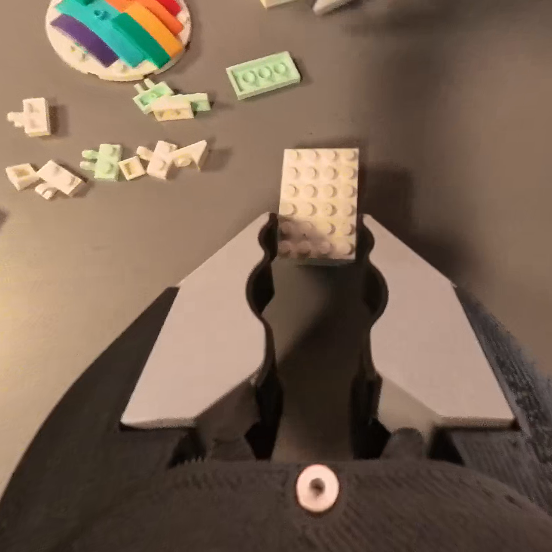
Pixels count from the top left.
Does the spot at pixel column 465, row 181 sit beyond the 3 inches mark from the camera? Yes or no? Yes.
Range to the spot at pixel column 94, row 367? 3.1 inches.
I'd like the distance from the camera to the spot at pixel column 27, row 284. 6.0 inches.
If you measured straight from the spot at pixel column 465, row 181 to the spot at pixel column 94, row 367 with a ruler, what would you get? 6.7 inches.
